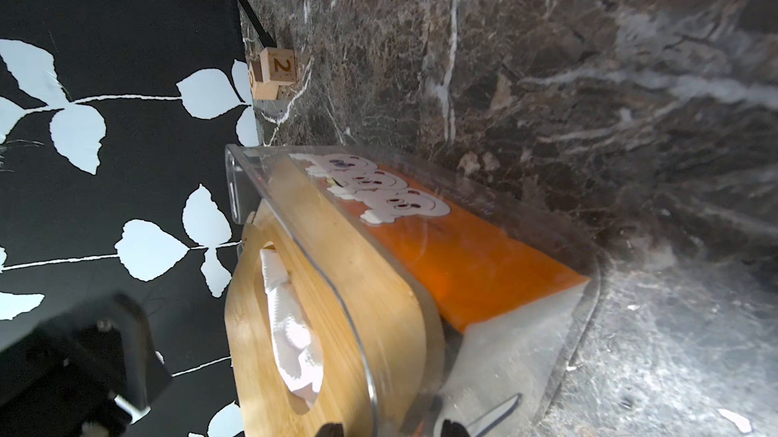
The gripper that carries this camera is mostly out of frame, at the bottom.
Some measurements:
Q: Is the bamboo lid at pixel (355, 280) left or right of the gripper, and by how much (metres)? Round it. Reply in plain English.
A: About 0.01 m to the left.
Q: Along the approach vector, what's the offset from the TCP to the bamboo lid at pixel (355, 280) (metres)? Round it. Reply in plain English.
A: I'd say 0.02 m.
